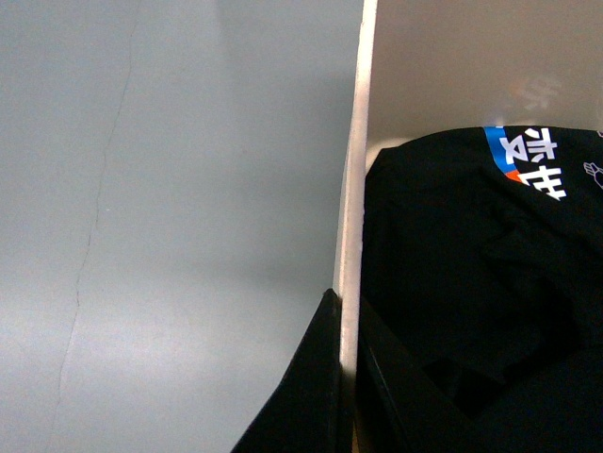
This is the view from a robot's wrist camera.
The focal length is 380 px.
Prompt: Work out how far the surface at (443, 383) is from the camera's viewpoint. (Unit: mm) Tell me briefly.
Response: In camera coordinates, the surface at (443, 383) has a depth of 232 mm.

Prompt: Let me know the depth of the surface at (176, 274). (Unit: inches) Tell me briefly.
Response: Measured from the camera, the surface at (176, 274) is 13.7 in away.

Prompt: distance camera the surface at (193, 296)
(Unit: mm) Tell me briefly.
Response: The distance between the lens and the surface at (193, 296) is 340 mm.

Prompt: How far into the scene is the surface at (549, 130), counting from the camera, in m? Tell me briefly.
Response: The camera is separated from the surface at (549, 130) by 0.275 m.

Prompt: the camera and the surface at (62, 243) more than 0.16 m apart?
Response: Yes.

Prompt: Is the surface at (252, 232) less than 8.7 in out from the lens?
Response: No.

